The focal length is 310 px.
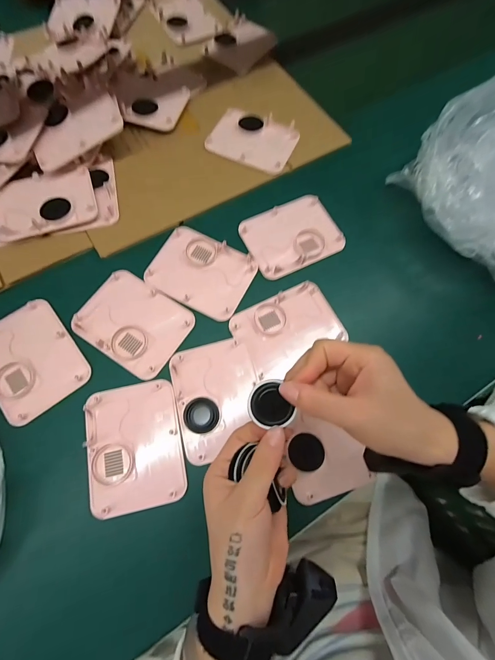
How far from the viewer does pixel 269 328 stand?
37.9cm

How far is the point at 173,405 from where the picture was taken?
343 millimetres

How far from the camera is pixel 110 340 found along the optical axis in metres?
0.361

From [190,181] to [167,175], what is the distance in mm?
35

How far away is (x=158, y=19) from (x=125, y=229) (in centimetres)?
44.9

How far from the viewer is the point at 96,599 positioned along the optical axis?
0.527m

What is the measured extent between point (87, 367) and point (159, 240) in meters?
0.184

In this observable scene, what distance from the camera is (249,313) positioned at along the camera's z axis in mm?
382

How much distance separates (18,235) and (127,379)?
0.241 meters

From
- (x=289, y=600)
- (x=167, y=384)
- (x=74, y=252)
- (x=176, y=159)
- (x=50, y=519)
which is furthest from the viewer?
(x=50, y=519)

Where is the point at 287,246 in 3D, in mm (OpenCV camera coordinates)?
(55, -113, 414)

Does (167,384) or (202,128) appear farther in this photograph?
(202,128)

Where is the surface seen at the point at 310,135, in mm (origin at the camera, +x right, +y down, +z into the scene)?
(95, -296, 466)

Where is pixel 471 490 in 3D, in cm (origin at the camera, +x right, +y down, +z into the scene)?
(18.6, 13.3, 25.4)

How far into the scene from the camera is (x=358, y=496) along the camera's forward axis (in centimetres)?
45.9

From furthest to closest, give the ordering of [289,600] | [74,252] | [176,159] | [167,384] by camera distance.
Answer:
[176,159] > [74,252] > [167,384] > [289,600]

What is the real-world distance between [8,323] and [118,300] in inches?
5.19

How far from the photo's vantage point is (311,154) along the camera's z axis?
0.462 metres

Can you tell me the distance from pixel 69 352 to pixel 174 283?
147 millimetres

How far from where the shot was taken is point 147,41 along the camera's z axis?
534 millimetres

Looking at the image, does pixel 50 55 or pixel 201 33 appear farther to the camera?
pixel 201 33

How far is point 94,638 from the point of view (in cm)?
50.4

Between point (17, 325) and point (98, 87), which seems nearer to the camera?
point (17, 325)
